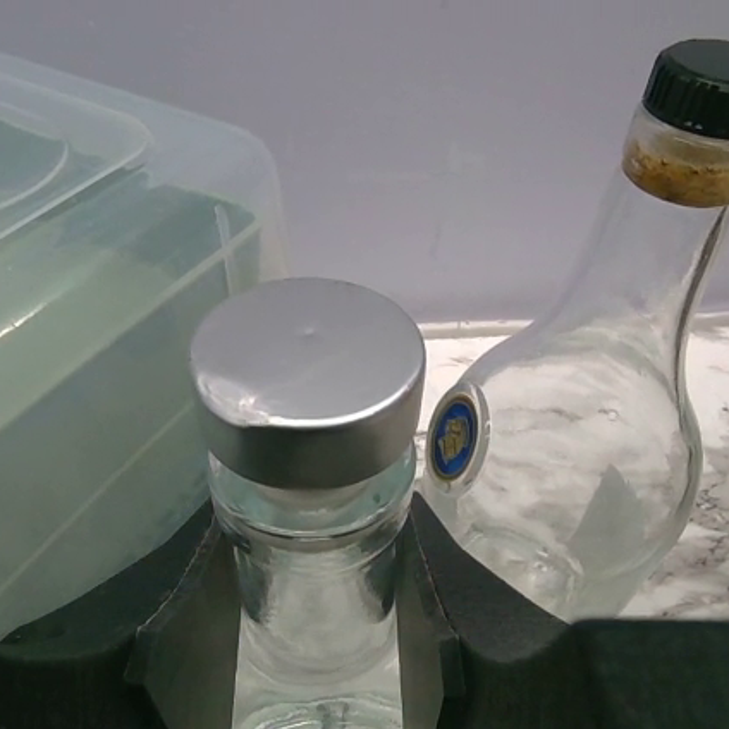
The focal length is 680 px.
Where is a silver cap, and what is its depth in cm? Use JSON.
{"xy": [308, 365], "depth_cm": 9.0}
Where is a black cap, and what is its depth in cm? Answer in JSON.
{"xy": [726, 90], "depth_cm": 13.0}
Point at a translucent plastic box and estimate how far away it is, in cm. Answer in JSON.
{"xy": [23, 232], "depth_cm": 16.4}
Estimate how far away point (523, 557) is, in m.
0.221
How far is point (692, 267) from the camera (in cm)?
16.5
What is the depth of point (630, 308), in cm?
17.6
